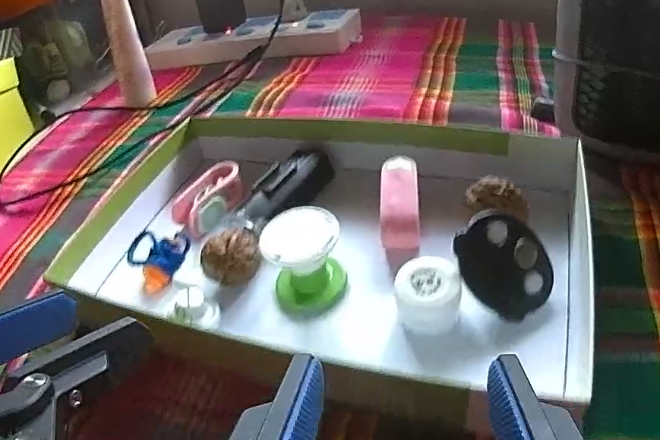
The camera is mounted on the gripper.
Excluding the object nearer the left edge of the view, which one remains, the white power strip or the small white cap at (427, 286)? the small white cap
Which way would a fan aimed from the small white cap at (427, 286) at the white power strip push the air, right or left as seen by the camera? left
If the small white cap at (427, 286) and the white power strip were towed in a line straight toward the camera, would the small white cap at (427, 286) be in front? yes
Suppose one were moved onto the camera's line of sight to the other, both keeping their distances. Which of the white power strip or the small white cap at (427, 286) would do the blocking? the small white cap
